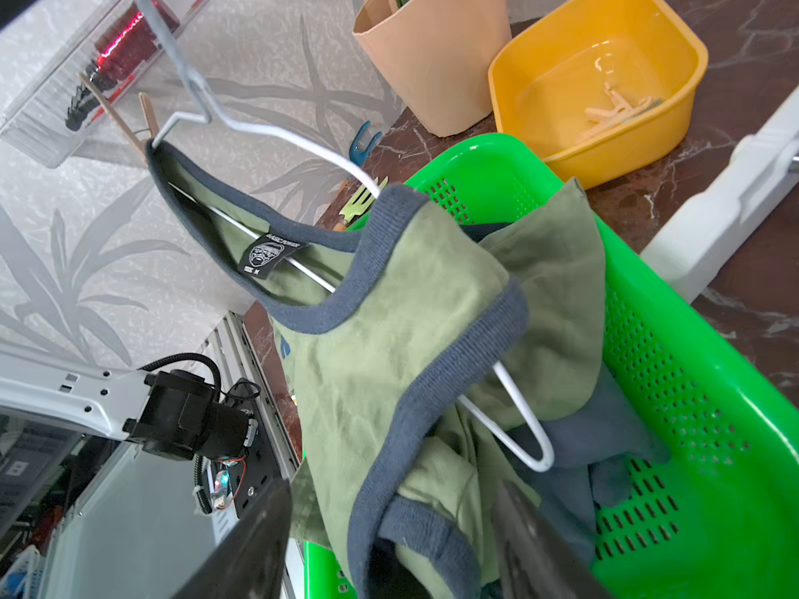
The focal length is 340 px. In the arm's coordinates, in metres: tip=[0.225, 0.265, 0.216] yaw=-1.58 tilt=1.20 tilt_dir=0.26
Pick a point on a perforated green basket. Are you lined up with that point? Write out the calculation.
Perforated green basket: pixel (751, 518)
Going straight down, the gripper lands at: (560, 546)
Gap right in the image ≈ 0.094 m
Gap up in the image ≈ 0.003 m
Image right, in the arm's axes = (cos(yaw), sin(yaw)) = (cos(-1.58), sin(-1.58)) = (-0.009, -1.000)
Image up, in the arm's axes = (-sin(yaw), cos(yaw)) = (1.000, -0.009)
Move = gap right × image right + gap up × image up = 0.094 × (-0.009, -1.000) + 0.003 × (1.000, -0.009) = (0.002, -0.094) m
Goal = tip + move = (0.225, 0.265) + (0.002, -0.094) = (0.227, 0.171) m
Distance to move = √(0.002² + (-0.094)²) = 0.094 m
Lined up (within 0.02 m)? 0.094 ≥ 0.02, so no
